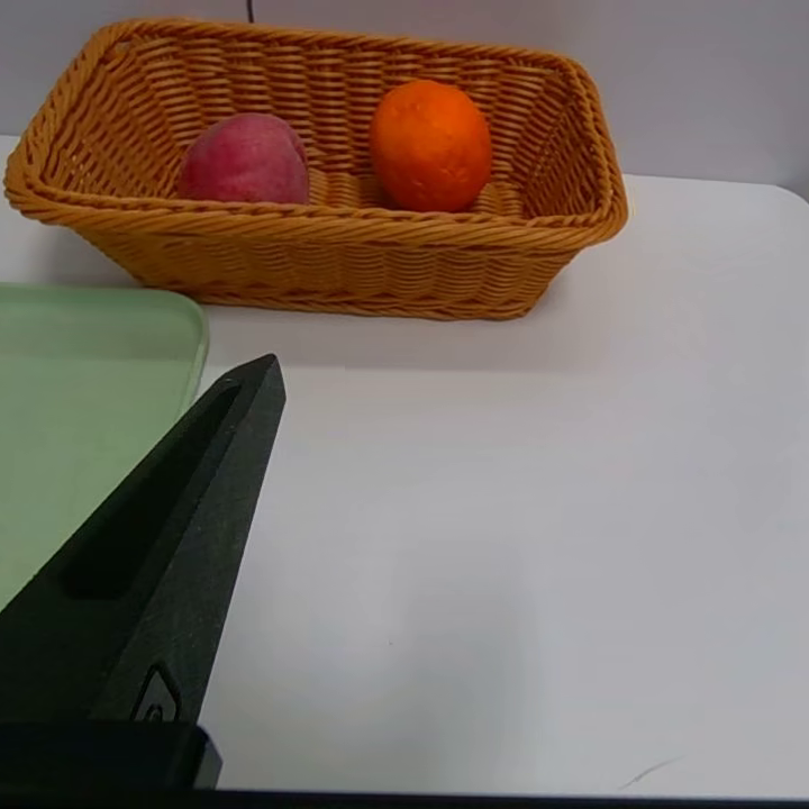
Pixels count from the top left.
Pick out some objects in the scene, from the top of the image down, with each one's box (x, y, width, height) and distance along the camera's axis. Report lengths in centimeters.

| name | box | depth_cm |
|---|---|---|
| brown wicker basket | [4, 19, 624, 300] | 39.3 |
| orange fruit | [370, 80, 122, 132] | 40.8 |
| red peach | [179, 113, 130, 91] | 36.6 |

